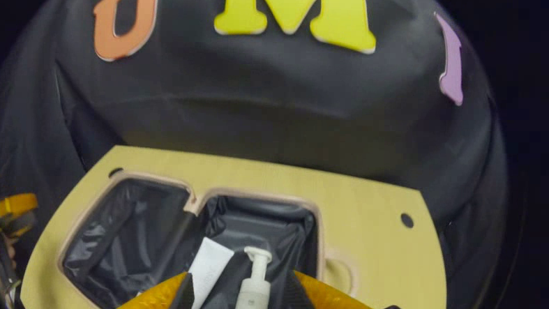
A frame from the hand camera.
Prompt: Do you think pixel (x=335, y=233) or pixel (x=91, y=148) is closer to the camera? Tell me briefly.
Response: Pixel (x=335, y=233), by the look of it.

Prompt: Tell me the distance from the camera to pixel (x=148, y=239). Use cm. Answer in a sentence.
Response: The camera is 32.0 centimeters from pixel (x=148, y=239).

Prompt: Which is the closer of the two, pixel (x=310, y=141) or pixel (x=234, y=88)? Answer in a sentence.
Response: Pixel (x=234, y=88) is the nearer one.

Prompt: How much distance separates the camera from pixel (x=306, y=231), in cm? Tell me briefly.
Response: 37.6 centimeters, roughly.

